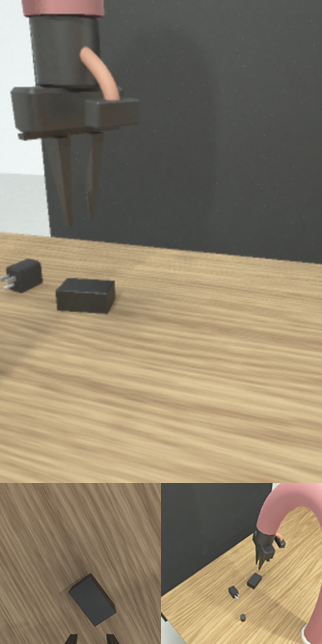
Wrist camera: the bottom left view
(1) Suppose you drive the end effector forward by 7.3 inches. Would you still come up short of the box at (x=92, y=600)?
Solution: No.
